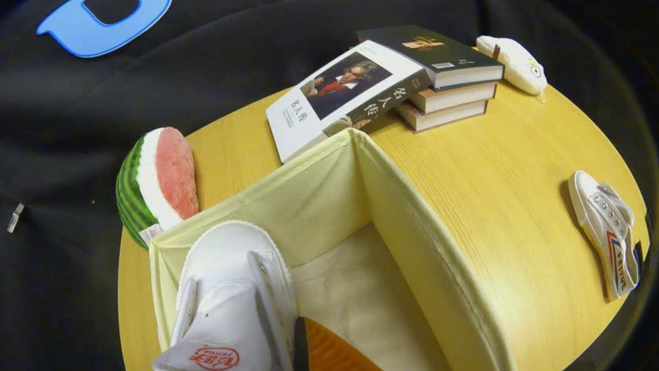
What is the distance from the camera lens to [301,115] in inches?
16.05

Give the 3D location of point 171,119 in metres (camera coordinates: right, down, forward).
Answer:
(-0.387, -0.211, 0.548)

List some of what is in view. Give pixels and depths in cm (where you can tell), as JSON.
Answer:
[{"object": "white canvas shoe", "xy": [229, 298]}, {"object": "watermelon-slice plush", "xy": [158, 184], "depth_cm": 32.3}, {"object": "portrait cover", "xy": [343, 97], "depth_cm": 37.3}, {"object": "small white toy", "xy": [515, 63]}, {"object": "wooden table", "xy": [511, 164]}, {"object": "pale yellow fabric storage box", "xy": [408, 235]}]

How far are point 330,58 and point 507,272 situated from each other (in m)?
0.657

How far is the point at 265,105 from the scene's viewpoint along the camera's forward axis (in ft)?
1.825

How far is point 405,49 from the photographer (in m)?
0.375

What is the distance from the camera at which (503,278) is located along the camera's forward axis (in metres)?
0.244

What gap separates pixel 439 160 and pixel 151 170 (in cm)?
43.7

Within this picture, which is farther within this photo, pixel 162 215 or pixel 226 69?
pixel 226 69

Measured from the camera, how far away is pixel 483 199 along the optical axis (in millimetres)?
313

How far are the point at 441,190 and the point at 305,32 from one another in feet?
1.743

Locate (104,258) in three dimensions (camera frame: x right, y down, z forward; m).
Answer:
(-0.733, 0.247, 0.574)

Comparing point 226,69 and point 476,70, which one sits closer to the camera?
point 476,70

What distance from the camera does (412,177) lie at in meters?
0.358

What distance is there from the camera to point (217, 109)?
0.589 m

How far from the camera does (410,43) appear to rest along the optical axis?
39.2 centimetres

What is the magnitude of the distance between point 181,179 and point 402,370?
430 millimetres

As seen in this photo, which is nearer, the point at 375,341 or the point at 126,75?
the point at 375,341
